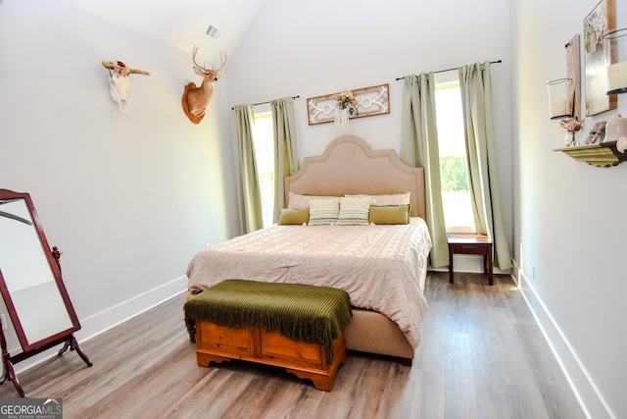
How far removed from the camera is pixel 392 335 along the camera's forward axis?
2.17 metres

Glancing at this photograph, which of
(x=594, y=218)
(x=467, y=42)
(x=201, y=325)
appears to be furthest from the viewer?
(x=467, y=42)

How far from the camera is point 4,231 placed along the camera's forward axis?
2.34 meters

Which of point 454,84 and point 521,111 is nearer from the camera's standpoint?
point 521,111

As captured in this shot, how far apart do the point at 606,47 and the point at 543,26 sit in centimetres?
137

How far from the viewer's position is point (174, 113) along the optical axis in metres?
3.99

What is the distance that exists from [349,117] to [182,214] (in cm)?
237

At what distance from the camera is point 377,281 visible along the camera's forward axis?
2211 mm

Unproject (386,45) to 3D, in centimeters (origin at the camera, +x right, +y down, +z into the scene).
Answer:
(88, -197, 406)

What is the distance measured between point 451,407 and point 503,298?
1734 millimetres

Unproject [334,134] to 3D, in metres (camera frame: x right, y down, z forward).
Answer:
(0.28, -0.98, 4.43)

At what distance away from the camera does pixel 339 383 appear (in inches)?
80.9

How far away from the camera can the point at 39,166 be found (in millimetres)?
2668

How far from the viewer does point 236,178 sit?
16.7ft

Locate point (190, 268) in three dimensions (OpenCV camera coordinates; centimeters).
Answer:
(-106, 51, 292)

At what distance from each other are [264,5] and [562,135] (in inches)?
160

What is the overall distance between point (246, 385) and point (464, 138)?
10.8 ft

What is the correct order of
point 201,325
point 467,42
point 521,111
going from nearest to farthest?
point 201,325, point 521,111, point 467,42

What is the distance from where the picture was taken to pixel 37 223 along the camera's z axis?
8.27 feet

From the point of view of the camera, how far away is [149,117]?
3645mm

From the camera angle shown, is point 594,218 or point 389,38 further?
point 389,38

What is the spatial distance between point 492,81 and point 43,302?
460 cm

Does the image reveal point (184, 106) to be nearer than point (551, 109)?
No
